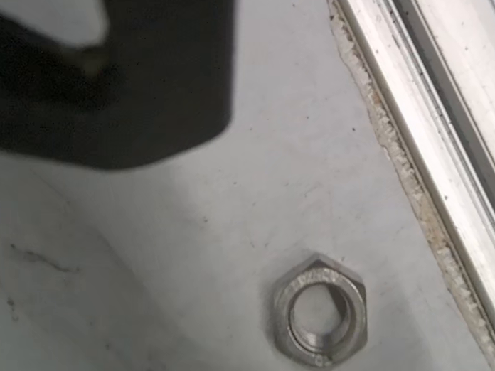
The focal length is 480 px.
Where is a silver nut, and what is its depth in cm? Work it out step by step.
Pixel: (316, 350)
Opposite edges: (272, 314), (366, 314)
Size in pixels = 366 − 272 = 94 px
Actual size ≈ 2.5 cm
Depth = focal length × actual size / size in pixels = 480 × 2.5 / 94 = 12.8 cm
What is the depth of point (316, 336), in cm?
13.0
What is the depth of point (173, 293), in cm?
12.9
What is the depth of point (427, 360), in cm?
13.1
